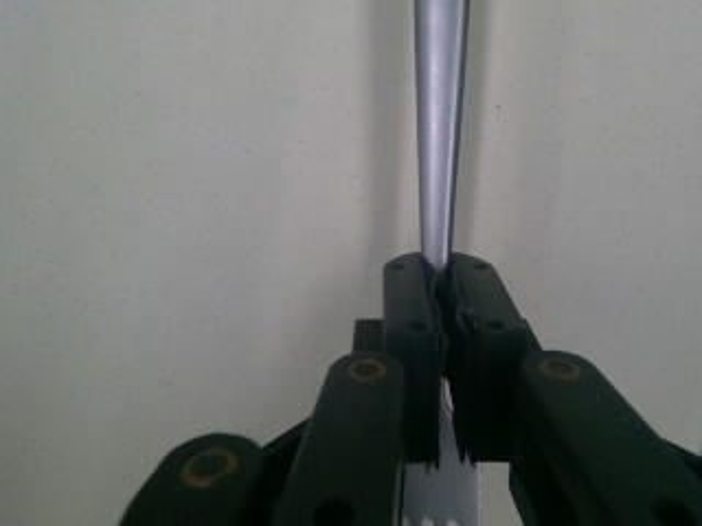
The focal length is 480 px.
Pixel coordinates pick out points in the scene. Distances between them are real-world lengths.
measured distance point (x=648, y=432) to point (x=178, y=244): 11.1 centimetres.
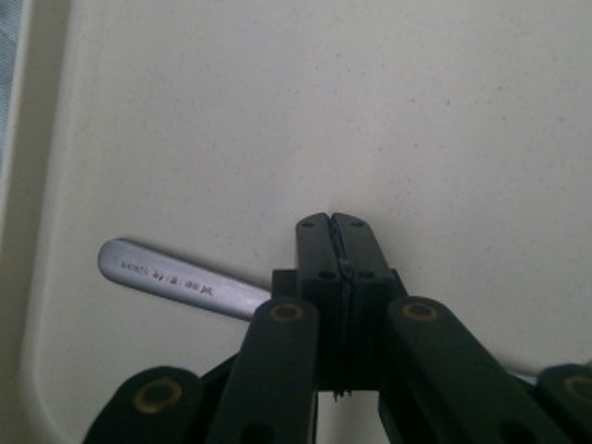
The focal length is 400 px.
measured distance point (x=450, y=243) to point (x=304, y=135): 4.9 centimetres.
